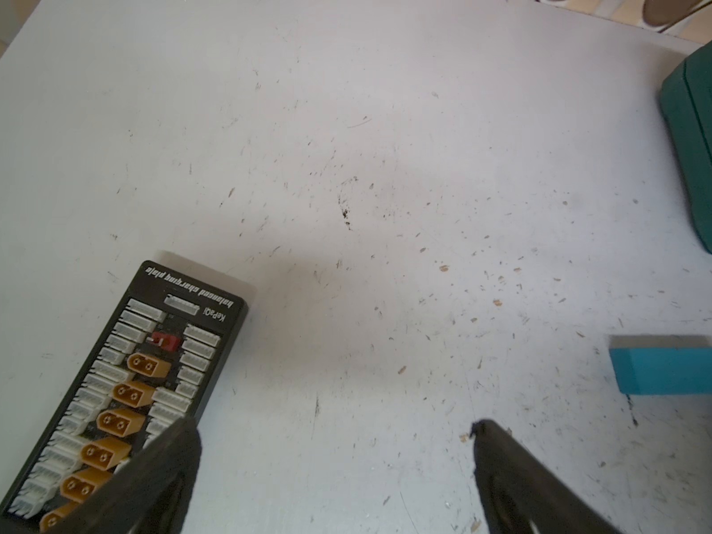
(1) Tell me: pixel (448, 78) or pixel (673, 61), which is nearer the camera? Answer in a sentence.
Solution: That would be pixel (448, 78).
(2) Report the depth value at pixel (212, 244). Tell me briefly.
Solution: Around 20.9 cm.
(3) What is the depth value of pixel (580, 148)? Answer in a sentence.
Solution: The depth is 29.7 cm.
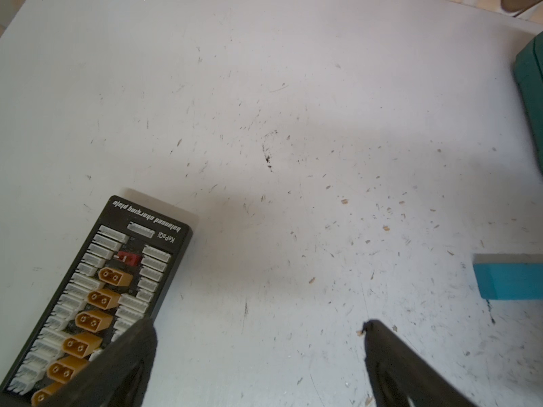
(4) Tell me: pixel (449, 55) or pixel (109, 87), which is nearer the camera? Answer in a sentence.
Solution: That would be pixel (109, 87).
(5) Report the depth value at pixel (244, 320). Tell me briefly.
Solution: Around 18.6 cm.
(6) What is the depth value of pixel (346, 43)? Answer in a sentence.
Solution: The depth is 29.3 cm.
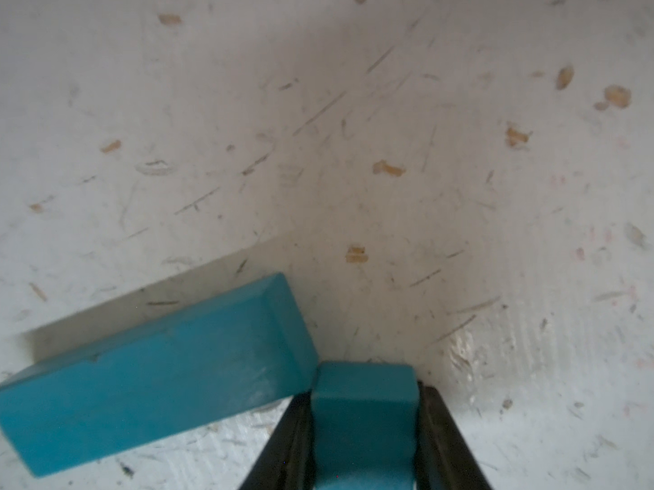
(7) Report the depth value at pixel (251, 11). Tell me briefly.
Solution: Around 7.4 cm.
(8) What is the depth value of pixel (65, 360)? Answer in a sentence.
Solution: The depth is 9.0 cm.
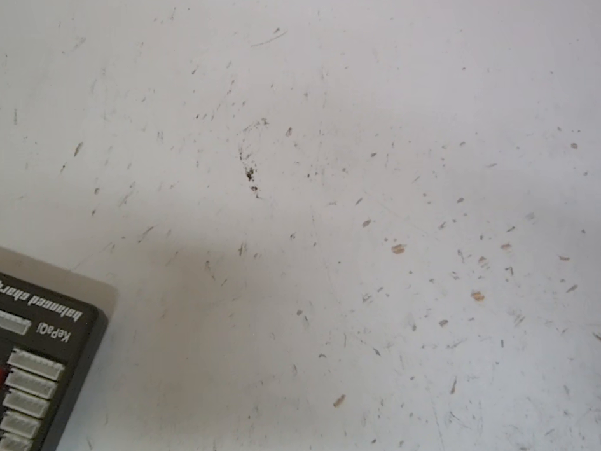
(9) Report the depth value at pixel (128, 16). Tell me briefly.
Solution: Around 24.9 cm.
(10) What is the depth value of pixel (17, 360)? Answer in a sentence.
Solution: The depth is 15.9 cm.
